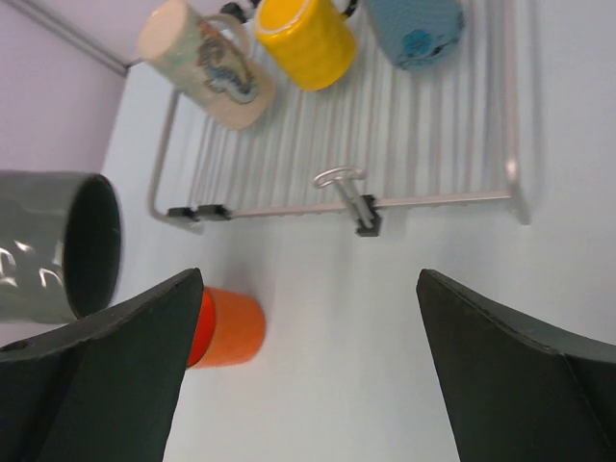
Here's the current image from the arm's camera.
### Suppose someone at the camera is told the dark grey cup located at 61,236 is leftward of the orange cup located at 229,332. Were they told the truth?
yes

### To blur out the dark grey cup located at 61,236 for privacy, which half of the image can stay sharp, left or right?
right

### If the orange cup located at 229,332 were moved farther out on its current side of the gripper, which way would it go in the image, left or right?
left

